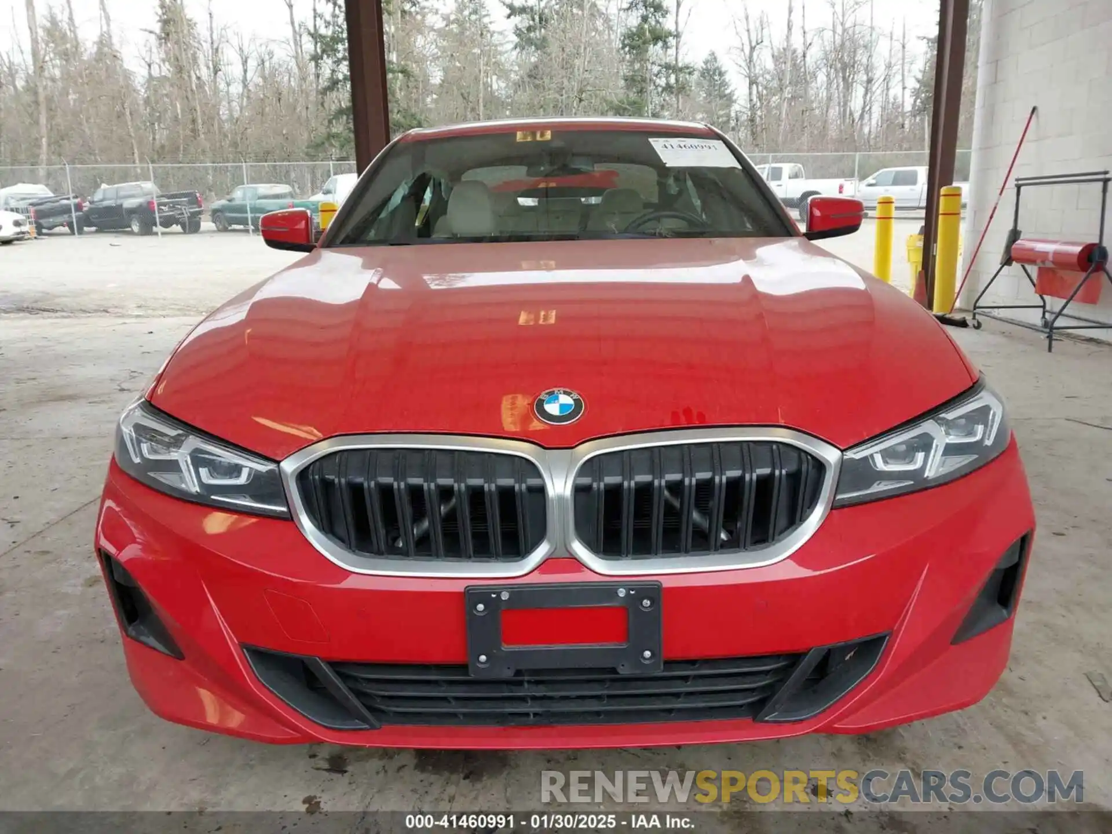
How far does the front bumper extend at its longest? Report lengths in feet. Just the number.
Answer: 5.6
